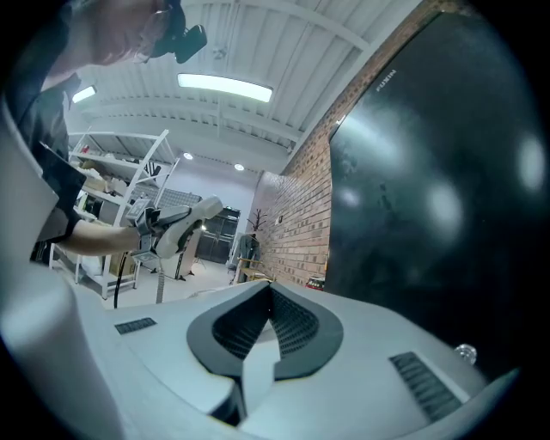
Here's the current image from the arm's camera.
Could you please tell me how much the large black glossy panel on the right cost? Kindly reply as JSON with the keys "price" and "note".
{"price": null, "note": "The price can't be told from the photo."}
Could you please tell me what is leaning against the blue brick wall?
The brick wall is reddish-brown, not blue.
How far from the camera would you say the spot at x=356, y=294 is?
Its depth is about 13.6 cm.
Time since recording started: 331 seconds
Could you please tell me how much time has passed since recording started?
331 seconds have passed since recording started.
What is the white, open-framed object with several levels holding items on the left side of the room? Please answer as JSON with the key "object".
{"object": "shelving unit"}
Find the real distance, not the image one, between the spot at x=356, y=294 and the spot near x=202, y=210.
34.4 cm or so.
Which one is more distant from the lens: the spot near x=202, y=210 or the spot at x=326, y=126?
The farther one is the spot at x=326, y=126.
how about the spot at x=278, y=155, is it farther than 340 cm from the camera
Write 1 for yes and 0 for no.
0
